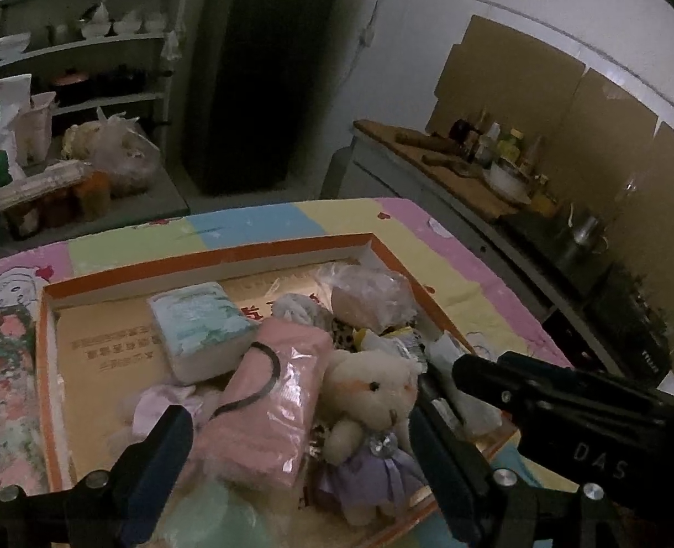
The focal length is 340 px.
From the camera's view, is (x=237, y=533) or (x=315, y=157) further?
(x=315, y=157)

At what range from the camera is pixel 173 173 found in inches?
72.09

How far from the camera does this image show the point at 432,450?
0.295 feet

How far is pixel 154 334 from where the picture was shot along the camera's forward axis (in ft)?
0.682

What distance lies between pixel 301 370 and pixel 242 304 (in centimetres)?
11.4

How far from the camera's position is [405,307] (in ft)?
0.732

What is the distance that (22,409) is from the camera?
9.9 centimetres

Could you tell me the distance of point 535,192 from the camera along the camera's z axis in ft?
3.108

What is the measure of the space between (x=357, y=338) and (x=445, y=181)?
2.590 ft

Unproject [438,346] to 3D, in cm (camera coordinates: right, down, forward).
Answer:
(7.1, 4.9, 22.5)

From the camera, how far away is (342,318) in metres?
0.228

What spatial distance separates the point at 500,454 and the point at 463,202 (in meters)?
0.738

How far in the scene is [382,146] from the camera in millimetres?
1004

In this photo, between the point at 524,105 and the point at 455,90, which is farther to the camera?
the point at 455,90

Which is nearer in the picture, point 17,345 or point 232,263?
point 17,345

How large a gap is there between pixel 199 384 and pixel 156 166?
0.863m

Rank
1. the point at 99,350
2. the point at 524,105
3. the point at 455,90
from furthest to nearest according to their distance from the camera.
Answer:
1. the point at 455,90
2. the point at 524,105
3. the point at 99,350

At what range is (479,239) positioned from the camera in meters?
0.852

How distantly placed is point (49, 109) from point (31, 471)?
51.60 inches

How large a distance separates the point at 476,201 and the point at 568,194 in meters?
0.547

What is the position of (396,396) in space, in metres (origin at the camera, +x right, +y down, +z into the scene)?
(0.032, 0.063, 0.168)

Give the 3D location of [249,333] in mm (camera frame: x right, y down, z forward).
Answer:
(-47, 32, 177)

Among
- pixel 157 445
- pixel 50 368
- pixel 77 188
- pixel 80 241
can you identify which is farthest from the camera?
pixel 77 188
